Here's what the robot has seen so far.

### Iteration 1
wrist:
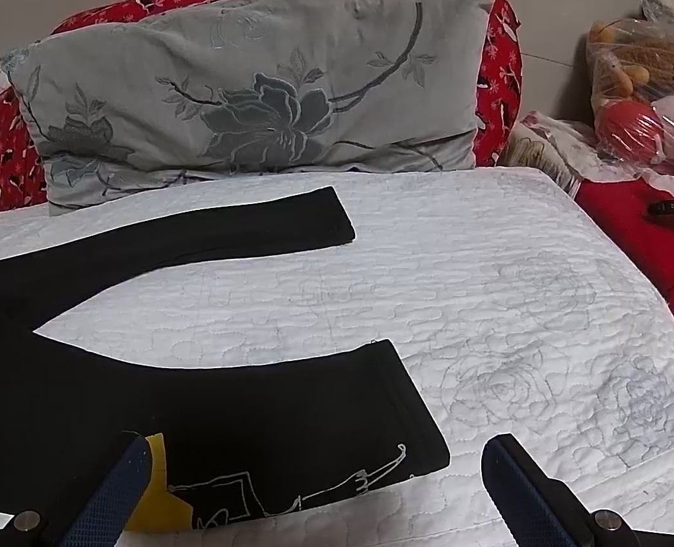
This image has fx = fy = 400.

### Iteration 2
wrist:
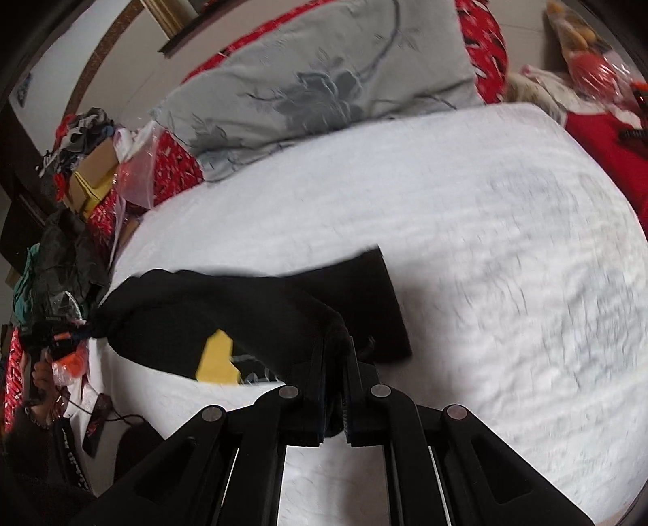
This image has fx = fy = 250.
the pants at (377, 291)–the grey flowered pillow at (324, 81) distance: 0.352 metres
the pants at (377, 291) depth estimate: 0.184 metres
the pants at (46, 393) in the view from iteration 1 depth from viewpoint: 0.211 metres
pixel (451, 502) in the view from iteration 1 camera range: 0.182 metres
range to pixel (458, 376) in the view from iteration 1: 0.248 metres
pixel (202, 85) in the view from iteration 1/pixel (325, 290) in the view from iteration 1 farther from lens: Pixel (202, 85) in the view from iteration 1
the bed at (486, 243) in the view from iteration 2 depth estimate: 0.173 metres
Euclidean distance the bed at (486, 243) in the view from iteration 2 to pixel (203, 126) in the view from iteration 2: 0.518 metres
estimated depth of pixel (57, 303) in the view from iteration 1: 0.284 metres
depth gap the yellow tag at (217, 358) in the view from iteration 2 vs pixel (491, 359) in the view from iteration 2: 0.081 metres
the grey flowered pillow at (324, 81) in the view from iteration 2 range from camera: 0.311 metres
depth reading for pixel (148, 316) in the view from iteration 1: 0.283 metres
